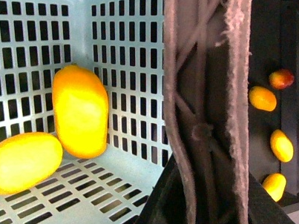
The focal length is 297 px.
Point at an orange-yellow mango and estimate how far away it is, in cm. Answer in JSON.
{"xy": [80, 109], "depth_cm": 30.4}
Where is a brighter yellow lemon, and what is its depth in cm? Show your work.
Position in the image: (18, 163)
Endpoints: (6, 138), (30, 187)
Apparent size = √((30 − 6)² + (187 − 138)²) = 55 px
True size ≈ 5.3 cm
Depth = focal length × true size / apparent size = 297 × 5.3 / 55 = 28.6 cm
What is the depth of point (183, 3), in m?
0.074
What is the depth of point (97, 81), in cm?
32.0
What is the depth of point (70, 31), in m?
0.343
